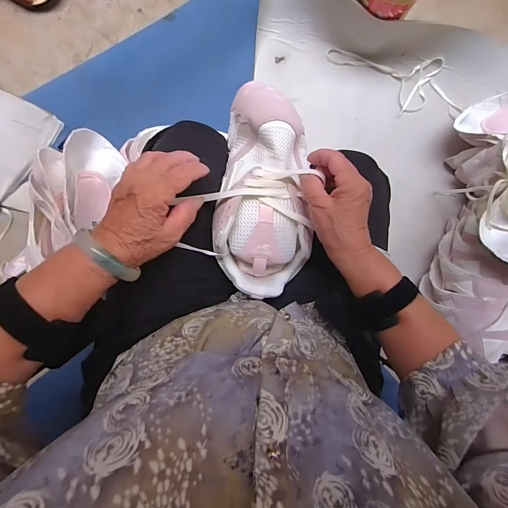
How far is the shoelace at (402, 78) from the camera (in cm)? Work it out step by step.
Edges: (327, 51), (462, 110)
Real size ≈ 39.1 cm
Size in pixels = √((462 - 327)² + (110 - 51)²) = 147 px
Focal length ≈ 310 px
Depth = focal length × real size / size in pixels = 310 × 39.1 / 147 = 82.5 cm
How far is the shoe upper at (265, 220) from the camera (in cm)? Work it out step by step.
Edges: (264, 85), (261, 299)
Real size ≈ 26.0 cm
Size in pixels = √((264 - 261)² + (299 - 85)²) = 214 px
Depth = focal length × real size / size in pixels = 310 × 26.0 / 214 = 37.7 cm
